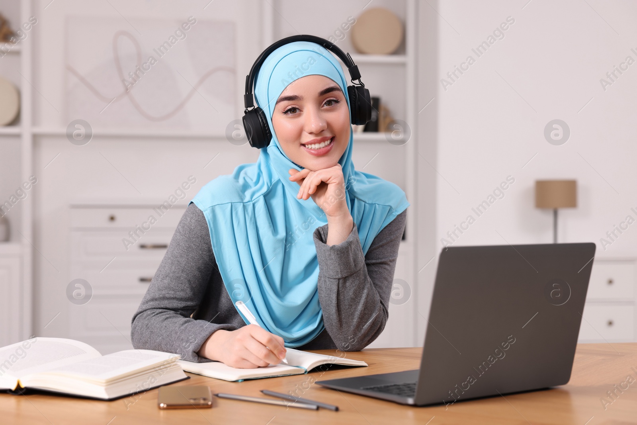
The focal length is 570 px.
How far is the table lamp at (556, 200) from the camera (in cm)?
317.6
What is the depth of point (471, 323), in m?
0.784
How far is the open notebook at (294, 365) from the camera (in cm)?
99.1
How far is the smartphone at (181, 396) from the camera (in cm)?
80.0
